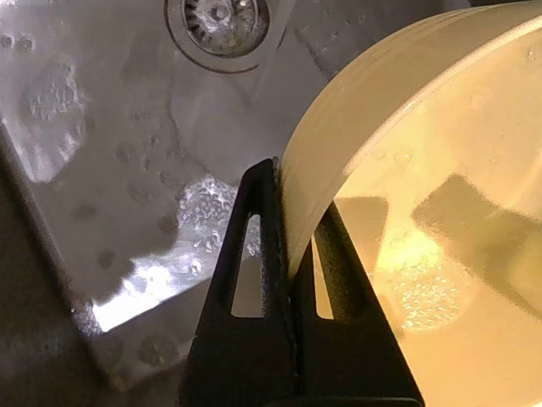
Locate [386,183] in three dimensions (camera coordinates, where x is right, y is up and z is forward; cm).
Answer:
(4.0, 0.7, 16.5)

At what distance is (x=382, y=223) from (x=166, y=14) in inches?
13.67

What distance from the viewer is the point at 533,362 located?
0.508 ft

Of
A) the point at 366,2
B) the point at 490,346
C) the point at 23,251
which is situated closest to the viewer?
the point at 490,346

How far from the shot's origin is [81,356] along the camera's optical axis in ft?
1.19

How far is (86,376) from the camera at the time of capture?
0.35 m

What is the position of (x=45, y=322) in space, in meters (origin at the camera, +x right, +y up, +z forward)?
(-0.160, -0.084, 0.319)

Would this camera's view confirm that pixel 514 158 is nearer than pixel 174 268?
Yes

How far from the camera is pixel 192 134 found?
0.42m

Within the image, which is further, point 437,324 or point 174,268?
point 174,268

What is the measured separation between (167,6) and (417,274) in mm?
365

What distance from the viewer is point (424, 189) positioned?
17.0 cm

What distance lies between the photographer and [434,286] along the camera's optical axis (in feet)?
0.57

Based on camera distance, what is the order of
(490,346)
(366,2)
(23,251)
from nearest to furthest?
(490,346)
(23,251)
(366,2)

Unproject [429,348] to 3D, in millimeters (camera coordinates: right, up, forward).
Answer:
(55, -50, 166)

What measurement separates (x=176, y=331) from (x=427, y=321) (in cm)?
27.3

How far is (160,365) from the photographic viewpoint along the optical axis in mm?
390

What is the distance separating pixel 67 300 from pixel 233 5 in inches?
12.26

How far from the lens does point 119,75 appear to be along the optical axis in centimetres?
41.6

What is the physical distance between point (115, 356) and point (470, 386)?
1.017 feet

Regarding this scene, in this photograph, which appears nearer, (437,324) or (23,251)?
(437,324)

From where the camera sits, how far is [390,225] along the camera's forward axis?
0.566 feet

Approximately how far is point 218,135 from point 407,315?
0.964 ft
